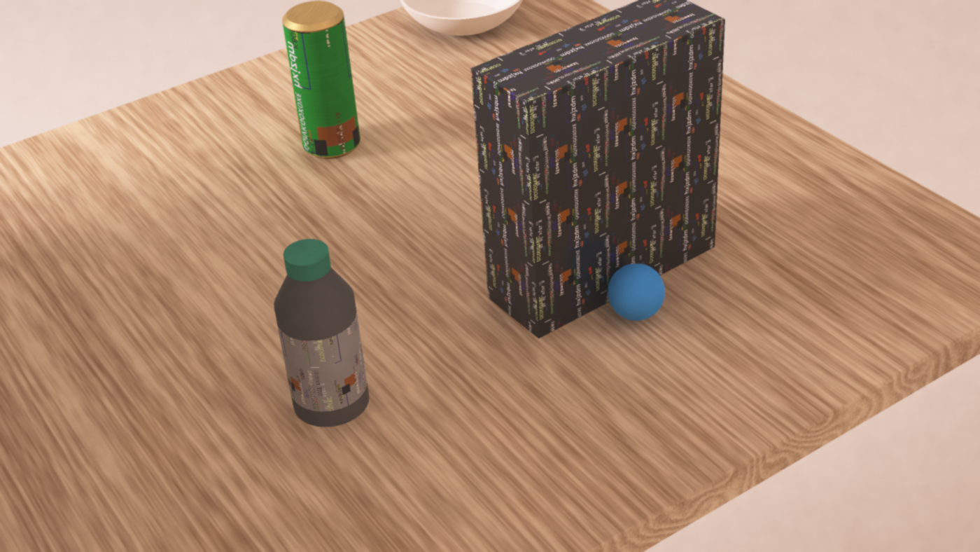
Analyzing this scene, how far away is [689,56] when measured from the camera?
1.00 m

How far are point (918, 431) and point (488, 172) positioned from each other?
117.9 centimetres

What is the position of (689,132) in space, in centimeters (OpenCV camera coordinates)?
(14.8, -10.6, 104.4)

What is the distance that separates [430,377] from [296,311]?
0.440 ft

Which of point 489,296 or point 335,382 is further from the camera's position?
point 489,296

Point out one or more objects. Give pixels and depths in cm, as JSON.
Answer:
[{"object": "box", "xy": [598, 156], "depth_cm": 99.6}, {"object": "can", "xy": [322, 78], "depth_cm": 121.8}]

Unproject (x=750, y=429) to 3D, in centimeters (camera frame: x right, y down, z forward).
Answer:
(17.8, 10.5, 96.4)

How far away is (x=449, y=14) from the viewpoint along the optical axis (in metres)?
1.48

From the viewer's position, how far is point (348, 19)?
310.0cm

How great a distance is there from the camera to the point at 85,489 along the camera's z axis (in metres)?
0.95

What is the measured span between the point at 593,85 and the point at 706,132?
13.5 cm

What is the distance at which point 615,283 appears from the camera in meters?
1.04

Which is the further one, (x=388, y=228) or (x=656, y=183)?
(x=388, y=228)

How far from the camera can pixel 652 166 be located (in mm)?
1037

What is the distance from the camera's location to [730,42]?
2915 millimetres

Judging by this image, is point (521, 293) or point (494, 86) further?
point (521, 293)

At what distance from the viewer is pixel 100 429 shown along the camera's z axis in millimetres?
1003

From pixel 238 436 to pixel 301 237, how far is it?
239mm
